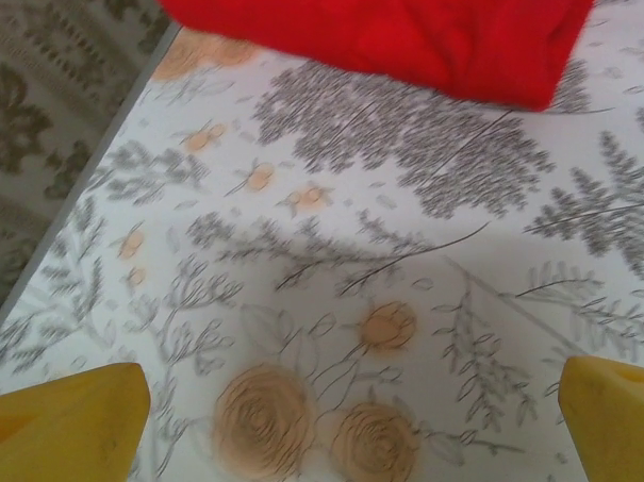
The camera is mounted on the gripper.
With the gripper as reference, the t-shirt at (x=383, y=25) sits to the right.
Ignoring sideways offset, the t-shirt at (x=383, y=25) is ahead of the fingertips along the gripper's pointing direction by 13.0 centimetres.
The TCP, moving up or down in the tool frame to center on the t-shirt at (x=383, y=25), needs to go 7.3 centimetres up.
